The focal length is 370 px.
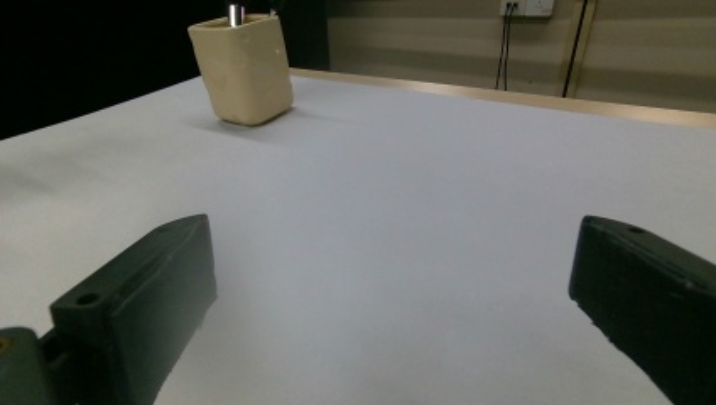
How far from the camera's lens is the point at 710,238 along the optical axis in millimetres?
215

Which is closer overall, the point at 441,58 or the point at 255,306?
the point at 255,306

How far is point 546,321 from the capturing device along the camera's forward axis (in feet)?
0.59

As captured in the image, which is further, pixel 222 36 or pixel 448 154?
pixel 222 36

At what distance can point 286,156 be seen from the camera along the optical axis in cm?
36.0

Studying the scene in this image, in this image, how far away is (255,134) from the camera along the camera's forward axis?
0.41m

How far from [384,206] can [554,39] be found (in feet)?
4.34

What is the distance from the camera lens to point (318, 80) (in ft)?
1.84

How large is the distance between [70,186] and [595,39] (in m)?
1.48

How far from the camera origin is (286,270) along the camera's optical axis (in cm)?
22.9

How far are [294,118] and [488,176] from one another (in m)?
0.24

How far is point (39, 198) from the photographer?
1.100 feet

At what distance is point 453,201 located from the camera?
272mm

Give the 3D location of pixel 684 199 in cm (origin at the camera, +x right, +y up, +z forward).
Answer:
(22.2, 0.1, 24.7)

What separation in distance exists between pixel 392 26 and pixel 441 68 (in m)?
0.28

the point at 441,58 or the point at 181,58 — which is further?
the point at 441,58

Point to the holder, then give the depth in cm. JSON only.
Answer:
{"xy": [244, 70], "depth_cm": 39.0}

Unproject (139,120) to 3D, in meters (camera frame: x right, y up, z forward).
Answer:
(-0.293, 0.109, 0.489)
